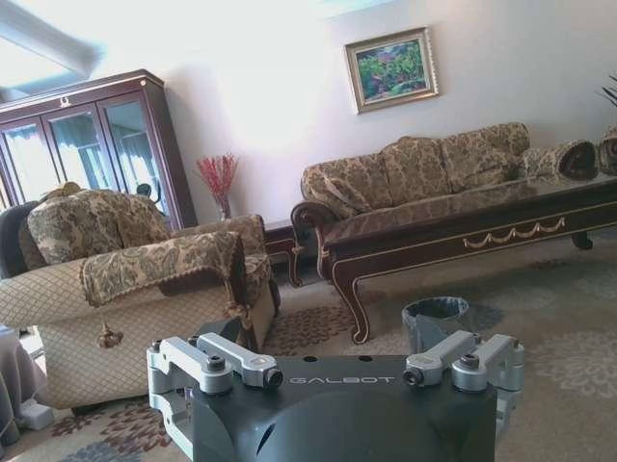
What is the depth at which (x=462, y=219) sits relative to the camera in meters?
1.668

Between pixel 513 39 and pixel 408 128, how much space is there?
4.096ft

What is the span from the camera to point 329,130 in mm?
3680

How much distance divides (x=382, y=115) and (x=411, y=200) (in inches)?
36.24

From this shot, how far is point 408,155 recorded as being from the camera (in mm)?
3414

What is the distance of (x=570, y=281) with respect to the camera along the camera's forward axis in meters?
1.933

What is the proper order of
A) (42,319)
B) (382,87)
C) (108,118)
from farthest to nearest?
1. (382,87)
2. (108,118)
3. (42,319)

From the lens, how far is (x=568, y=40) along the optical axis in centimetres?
349.2

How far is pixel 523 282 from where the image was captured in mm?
2082

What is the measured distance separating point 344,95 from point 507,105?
1.552 m

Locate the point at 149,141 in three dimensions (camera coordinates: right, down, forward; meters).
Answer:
(-1.414, -0.843, 3.343)

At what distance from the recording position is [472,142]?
3319mm

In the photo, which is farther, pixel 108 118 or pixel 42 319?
pixel 108 118

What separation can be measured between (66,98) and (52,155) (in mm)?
514

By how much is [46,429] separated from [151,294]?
805 millimetres

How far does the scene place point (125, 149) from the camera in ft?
11.122

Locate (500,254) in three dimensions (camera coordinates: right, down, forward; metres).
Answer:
(1.342, 0.130, 2.658)

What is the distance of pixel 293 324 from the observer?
7.310 ft

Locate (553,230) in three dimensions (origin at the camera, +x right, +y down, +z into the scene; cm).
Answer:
(108.5, -2.5, 167.6)

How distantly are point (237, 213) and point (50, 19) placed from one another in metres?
2.171

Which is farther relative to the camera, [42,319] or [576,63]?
[576,63]

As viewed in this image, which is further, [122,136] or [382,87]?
[382,87]

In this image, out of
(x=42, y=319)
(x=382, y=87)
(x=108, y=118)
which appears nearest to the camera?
(x=42, y=319)
